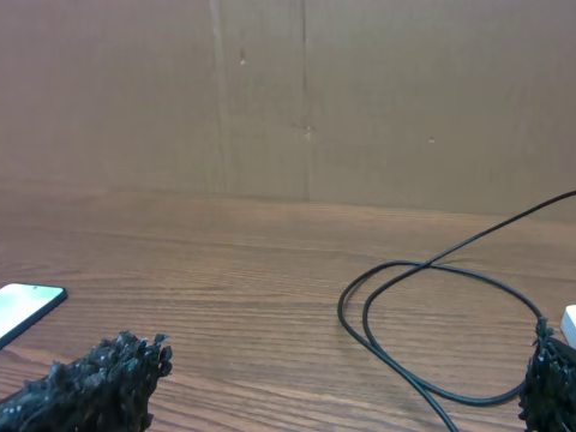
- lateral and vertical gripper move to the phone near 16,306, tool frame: 13.1 inches left, 6.9 inches down
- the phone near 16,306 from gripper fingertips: 17.6 inches
